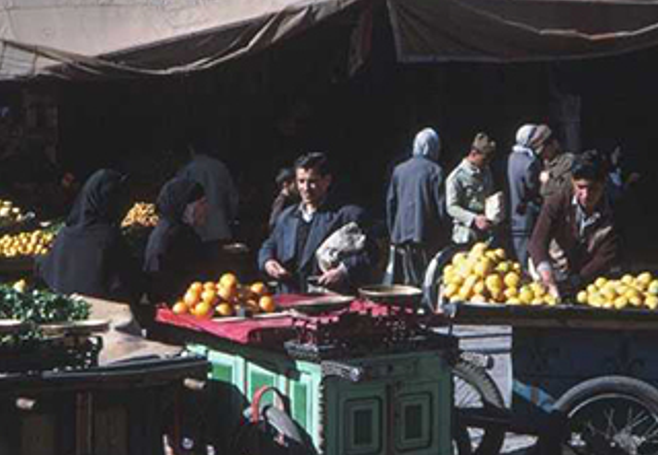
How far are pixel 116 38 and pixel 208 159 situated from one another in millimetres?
1333

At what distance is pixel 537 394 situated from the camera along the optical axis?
1000 cm

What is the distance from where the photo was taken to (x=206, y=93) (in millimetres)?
17622

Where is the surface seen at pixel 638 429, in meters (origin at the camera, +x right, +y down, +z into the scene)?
(1.69, 1.10, 9.90)

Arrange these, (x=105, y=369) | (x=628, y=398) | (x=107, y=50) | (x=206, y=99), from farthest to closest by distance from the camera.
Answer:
(x=206, y=99), (x=107, y=50), (x=628, y=398), (x=105, y=369)

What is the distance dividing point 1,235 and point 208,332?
6.43 m

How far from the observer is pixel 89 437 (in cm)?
819

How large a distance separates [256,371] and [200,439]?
679 millimetres

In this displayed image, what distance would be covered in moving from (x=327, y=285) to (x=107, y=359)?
194 cm

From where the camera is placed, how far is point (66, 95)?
16981 millimetres

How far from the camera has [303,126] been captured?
1802cm

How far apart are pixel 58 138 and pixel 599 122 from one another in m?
6.65

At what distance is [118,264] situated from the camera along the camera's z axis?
31.6 ft

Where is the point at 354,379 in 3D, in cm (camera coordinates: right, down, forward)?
(12, 74, 867)

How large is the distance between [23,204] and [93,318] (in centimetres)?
711

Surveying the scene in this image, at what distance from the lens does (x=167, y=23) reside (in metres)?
15.6

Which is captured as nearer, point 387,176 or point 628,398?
point 628,398

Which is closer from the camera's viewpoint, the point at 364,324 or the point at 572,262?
the point at 364,324

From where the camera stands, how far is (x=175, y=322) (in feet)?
31.2

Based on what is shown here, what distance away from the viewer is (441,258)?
1510 centimetres

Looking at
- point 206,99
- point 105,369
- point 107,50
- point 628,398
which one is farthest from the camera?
point 206,99

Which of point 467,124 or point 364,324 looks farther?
point 467,124

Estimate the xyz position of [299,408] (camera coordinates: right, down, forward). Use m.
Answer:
(-0.15, 0.90, 8.85)
